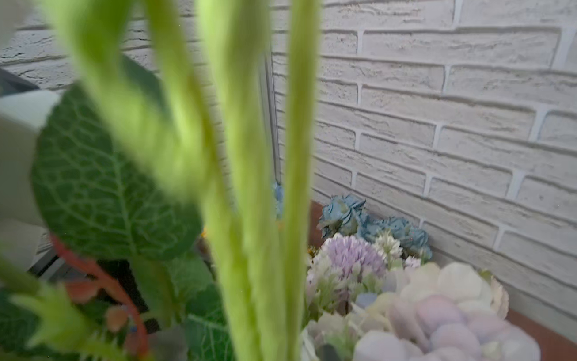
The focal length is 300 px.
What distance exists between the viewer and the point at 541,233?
1.473 feet

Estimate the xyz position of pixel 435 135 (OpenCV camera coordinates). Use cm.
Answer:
(26.4, -7.5, 53.3)

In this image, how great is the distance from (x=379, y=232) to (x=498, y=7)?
350 mm

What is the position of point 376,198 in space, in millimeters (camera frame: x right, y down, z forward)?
(202, 39, 679)

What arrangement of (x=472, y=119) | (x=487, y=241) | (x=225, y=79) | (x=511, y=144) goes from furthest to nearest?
(x=487, y=241)
(x=472, y=119)
(x=511, y=144)
(x=225, y=79)

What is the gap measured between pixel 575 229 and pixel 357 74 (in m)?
0.436

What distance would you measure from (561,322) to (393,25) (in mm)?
536

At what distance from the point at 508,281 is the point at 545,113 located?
27.2 cm

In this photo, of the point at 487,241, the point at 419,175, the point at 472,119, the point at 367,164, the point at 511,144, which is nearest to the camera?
the point at 511,144

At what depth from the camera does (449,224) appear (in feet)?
1.838

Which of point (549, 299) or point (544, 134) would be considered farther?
point (549, 299)

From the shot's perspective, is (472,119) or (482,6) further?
(472,119)

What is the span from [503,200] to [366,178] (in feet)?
0.895

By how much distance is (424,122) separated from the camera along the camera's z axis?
1.778 ft

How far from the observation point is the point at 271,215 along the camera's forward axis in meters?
0.064

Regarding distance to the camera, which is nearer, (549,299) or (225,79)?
(225,79)

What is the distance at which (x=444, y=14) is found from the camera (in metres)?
0.463

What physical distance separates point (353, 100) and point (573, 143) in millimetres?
372

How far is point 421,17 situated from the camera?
1.605 feet

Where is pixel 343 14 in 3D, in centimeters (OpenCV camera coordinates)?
(10.8, -30.7, 60.1)

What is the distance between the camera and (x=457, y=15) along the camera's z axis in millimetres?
450

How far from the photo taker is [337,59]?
64.8 centimetres

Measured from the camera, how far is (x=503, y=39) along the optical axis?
416 millimetres
